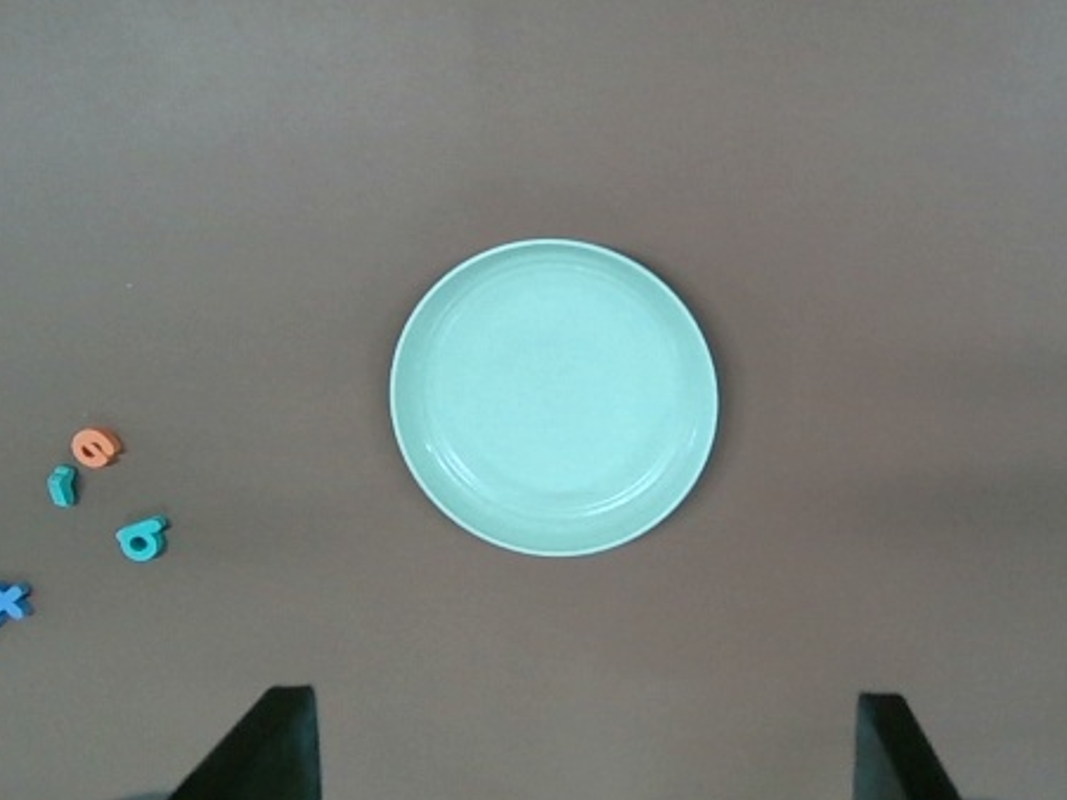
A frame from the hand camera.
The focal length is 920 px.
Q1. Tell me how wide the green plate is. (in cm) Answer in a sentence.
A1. The width across the green plate works out to 20 cm.

